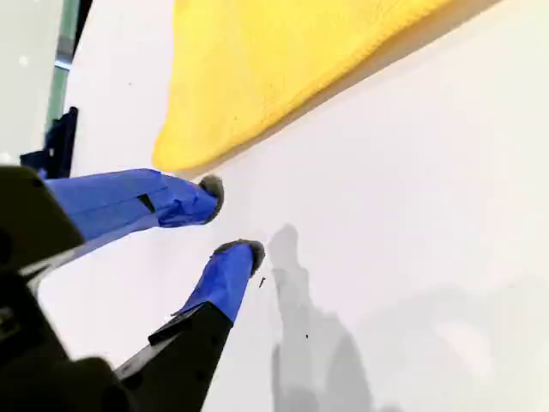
What is the Euclidean distance between pixel (378,223) and pixel (304,251), in m?
0.036 m

What's the z-distance of pixel (421,278) from the camera, in m?
0.118 m

depth check: pixel (401,306) beyond pixel (304,251)? (Y/N)
N

Looking at this photo, is pixel (407,215) farther from the camera than pixel (532,330)? (Y/N)
Y

How far does the camera sit from pixel (438,124), in m?
0.121 m

Under 0.2 m from the camera, pixel (378,223)? (Y/N)
Y

How far would I have to move to get from pixel (401,306) to pixel (421,278) in a straight line, in m?
0.011 m

